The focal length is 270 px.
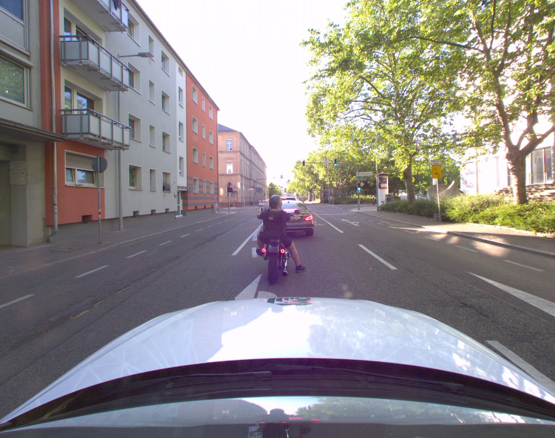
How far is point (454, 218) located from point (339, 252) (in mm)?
10186

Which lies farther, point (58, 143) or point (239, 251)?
point (58, 143)

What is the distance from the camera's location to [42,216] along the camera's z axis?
967 centimetres

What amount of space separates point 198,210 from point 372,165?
37176mm

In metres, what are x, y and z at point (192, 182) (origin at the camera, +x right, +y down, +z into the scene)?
(-7.44, -3.25, 23.37)

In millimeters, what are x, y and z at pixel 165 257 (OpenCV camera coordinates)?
(-3053, 1023, 7524)

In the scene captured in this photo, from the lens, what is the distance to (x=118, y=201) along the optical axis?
13458 millimetres

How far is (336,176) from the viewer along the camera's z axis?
55.3 metres

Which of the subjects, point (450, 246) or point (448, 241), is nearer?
point (450, 246)

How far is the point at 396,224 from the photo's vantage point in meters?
14.8

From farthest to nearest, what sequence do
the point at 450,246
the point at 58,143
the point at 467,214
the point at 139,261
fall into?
the point at 467,214, the point at 58,143, the point at 450,246, the point at 139,261

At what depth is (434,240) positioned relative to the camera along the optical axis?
9.22 meters

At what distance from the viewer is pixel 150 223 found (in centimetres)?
1684

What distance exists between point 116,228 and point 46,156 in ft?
15.9

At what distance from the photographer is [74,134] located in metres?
9.97

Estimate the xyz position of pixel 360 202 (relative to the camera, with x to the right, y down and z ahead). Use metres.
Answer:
(16.13, -3.32, 51.11)

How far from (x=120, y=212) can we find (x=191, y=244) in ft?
19.6

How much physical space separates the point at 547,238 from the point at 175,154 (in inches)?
818

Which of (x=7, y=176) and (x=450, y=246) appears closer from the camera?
(x=450, y=246)

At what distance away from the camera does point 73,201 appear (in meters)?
10.8

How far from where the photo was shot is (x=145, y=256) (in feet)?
25.6

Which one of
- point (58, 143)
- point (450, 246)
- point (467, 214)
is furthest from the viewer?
point (467, 214)

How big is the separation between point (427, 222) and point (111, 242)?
1521 centimetres
